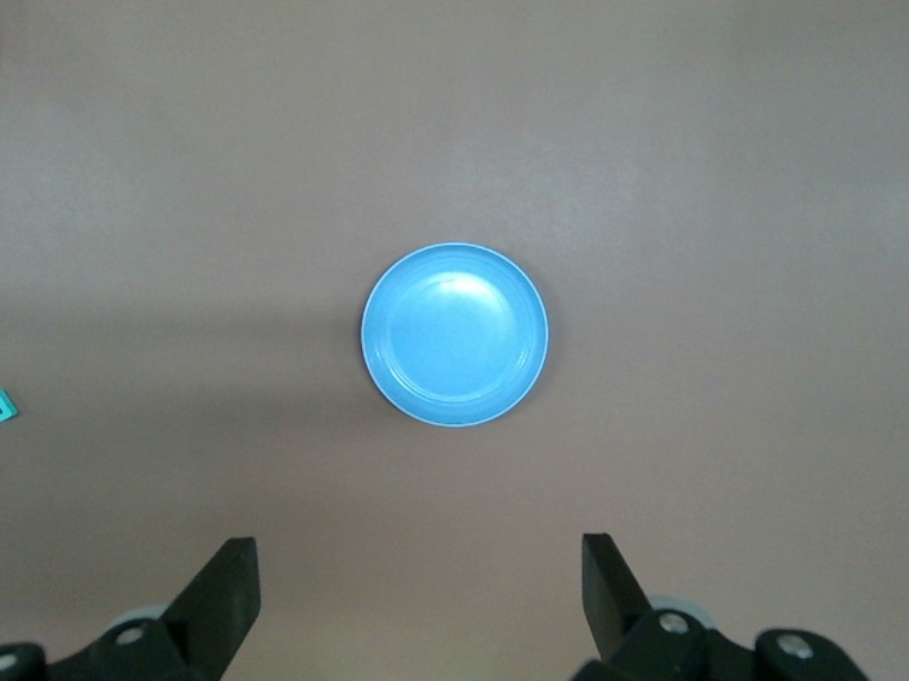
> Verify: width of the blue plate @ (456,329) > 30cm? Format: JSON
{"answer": false}
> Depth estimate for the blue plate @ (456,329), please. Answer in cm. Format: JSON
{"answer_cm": 59.8}
